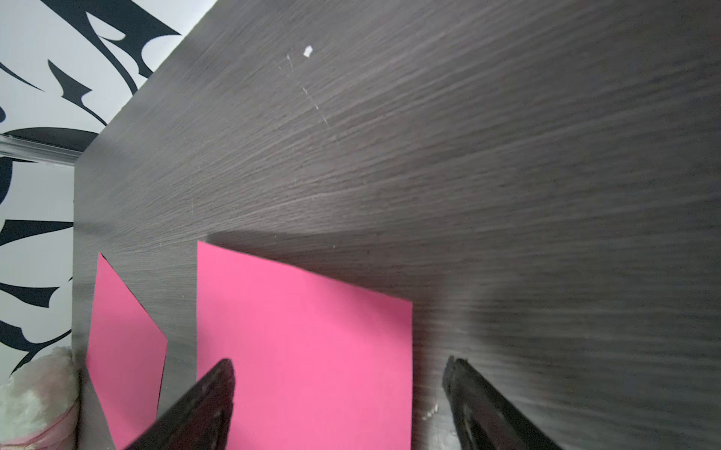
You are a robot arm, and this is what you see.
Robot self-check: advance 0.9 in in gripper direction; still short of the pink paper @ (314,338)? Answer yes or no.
yes
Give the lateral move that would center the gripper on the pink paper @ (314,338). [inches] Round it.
1 in to the left
